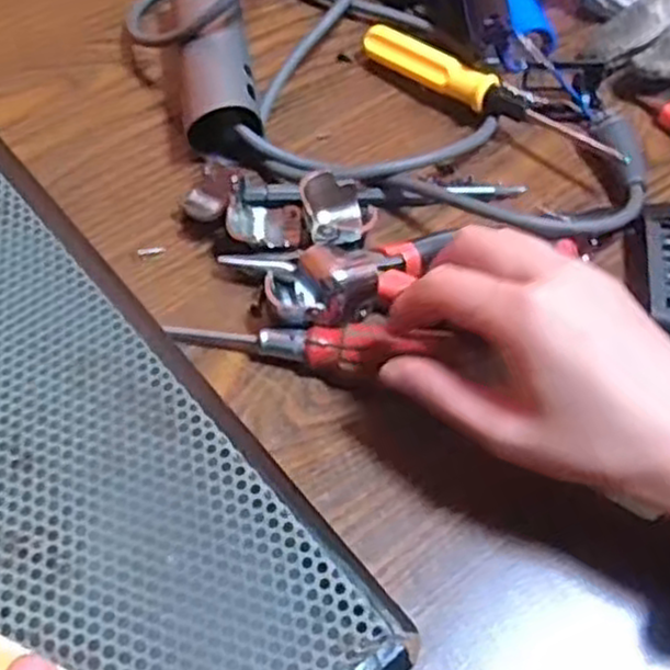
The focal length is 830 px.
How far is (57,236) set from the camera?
27.3cm

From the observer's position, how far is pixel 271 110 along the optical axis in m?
0.445

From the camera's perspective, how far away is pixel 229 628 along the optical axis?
0.668 feet

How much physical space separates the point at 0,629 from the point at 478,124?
1.102 ft

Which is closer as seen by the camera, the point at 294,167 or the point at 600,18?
the point at 294,167

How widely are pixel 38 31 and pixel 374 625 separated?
0.409 metres

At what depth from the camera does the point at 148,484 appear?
8.85 inches

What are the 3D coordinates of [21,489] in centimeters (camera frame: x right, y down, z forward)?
(-8.3, 4.1, 22.4)

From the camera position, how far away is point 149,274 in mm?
383

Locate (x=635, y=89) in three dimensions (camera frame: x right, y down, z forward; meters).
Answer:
(0.170, -0.139, 0.460)

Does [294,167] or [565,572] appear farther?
[294,167]

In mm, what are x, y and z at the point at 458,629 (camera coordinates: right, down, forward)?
(46, 108, 307)

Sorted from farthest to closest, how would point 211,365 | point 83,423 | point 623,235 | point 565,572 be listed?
point 623,235, point 211,365, point 565,572, point 83,423

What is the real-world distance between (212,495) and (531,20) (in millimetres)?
357

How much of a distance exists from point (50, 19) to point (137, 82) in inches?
2.92

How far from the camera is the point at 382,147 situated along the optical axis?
0.435 metres

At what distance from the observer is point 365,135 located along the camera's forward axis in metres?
0.440

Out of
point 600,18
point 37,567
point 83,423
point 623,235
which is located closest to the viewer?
point 37,567

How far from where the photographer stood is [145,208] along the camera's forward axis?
40.5 cm

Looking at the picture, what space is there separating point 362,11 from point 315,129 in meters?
0.098

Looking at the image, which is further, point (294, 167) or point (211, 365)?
point (294, 167)

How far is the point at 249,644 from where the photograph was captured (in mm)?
201

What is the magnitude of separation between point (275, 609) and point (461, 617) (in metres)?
0.126
